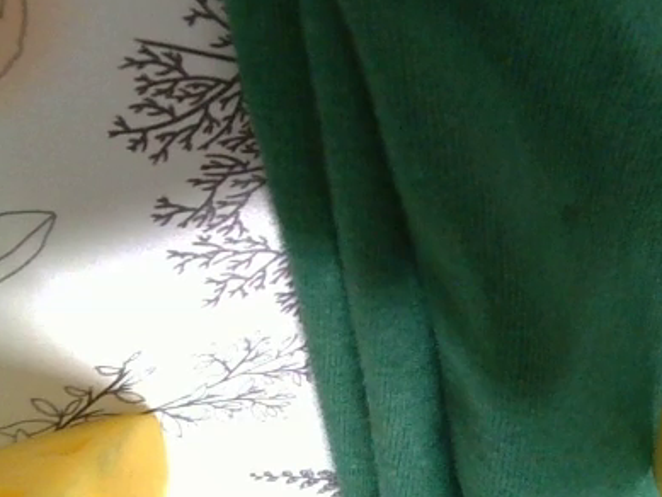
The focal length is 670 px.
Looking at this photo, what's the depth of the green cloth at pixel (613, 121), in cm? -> ~7.2 cm
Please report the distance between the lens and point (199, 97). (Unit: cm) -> ~7.2 cm
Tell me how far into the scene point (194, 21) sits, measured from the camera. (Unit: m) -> ~0.068 m
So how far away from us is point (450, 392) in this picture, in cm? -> ~8.9 cm
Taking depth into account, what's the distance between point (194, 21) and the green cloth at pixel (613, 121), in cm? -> ~4.7 cm
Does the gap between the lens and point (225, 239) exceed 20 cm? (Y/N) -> N
